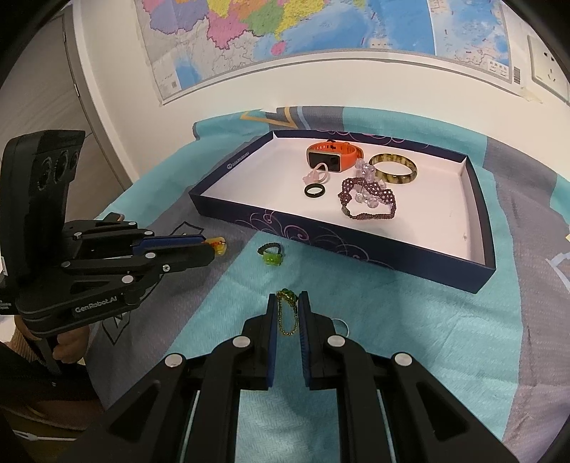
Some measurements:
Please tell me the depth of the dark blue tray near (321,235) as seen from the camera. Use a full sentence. Along the camera's viewing axis, the dark blue tray near (321,235) is 16.3 cm out.
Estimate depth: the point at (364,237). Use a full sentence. In this image, the depth of the point at (364,237) is roughly 14.0 cm.
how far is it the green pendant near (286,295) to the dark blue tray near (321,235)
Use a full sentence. The distance of the green pendant near (286,295) from the dark blue tray near (321,235) is about 5.6 cm.
